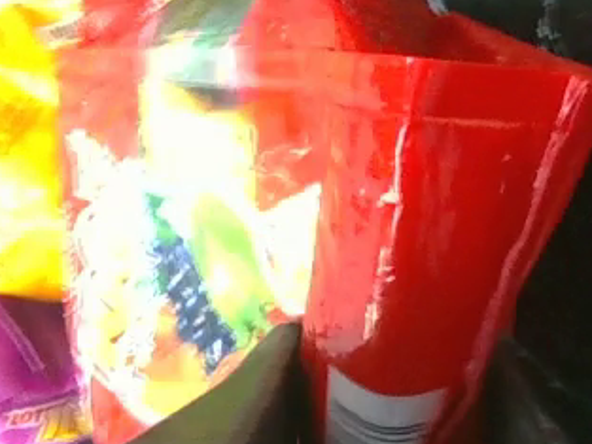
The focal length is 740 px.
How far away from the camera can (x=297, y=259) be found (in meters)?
0.134

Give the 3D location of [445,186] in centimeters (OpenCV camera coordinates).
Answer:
(1.9, -0.5, 9.3)

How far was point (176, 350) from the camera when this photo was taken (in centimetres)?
17.6

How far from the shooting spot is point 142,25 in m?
0.187

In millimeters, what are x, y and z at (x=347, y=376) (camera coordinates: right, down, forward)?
(8, 23, 107)

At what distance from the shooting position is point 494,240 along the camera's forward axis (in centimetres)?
9.5

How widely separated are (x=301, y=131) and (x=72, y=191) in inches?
4.11

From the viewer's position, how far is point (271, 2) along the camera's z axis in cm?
14.0

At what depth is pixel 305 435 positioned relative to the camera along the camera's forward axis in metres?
0.120

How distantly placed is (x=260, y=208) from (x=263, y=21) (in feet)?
0.113

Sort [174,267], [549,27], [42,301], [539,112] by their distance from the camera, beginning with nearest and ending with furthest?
[539,112], [549,27], [174,267], [42,301]

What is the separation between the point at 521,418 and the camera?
0.321 feet

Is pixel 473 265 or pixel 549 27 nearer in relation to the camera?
pixel 473 265

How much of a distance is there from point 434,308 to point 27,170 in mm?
211

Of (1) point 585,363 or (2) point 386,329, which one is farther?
(1) point 585,363

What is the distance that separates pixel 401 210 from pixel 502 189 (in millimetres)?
13

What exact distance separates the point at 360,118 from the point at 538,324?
8.5 cm

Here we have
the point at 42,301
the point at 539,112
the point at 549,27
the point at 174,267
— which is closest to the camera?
the point at 539,112

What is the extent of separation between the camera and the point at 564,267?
151 millimetres

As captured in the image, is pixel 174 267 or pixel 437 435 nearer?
pixel 437 435

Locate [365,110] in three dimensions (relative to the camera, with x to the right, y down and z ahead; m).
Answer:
(0.009, -0.014, 0.096)

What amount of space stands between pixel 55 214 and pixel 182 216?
0.430 ft

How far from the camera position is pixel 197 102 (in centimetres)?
15.5
